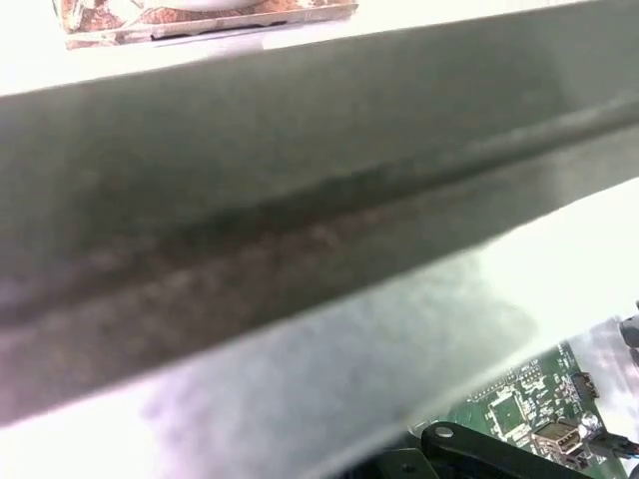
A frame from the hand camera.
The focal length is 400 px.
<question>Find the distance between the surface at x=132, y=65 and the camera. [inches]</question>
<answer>That's 7.8 in.</answer>
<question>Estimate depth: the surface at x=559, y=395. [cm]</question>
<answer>Estimated at 19.4 cm.</answer>
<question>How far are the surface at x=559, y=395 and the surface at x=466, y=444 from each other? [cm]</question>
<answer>10.2 cm</answer>
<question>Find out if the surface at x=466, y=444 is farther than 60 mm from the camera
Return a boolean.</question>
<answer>True</answer>
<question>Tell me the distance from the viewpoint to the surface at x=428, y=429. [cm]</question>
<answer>Looks like 13.4 cm.</answer>
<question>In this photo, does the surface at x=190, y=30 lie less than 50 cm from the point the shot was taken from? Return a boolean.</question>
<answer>True</answer>
